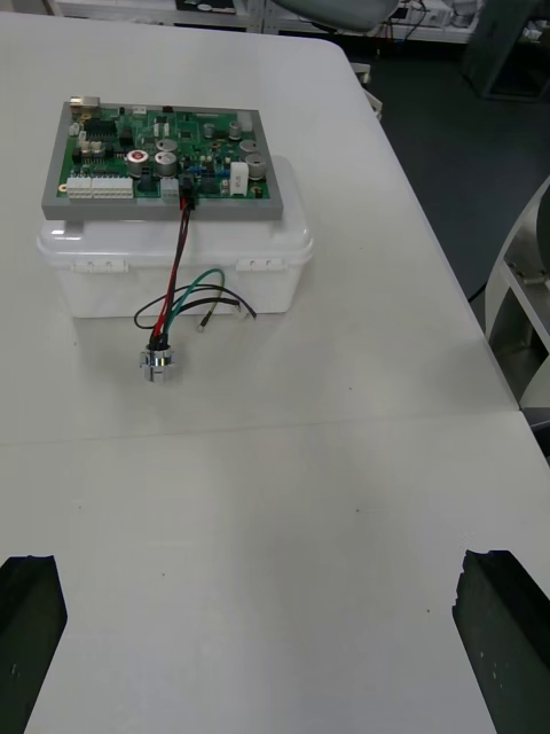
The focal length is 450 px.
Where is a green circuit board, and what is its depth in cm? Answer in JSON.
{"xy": [209, 166], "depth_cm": 39.6}
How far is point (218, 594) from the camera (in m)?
0.343
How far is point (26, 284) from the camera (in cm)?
49.1
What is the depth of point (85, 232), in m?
0.373
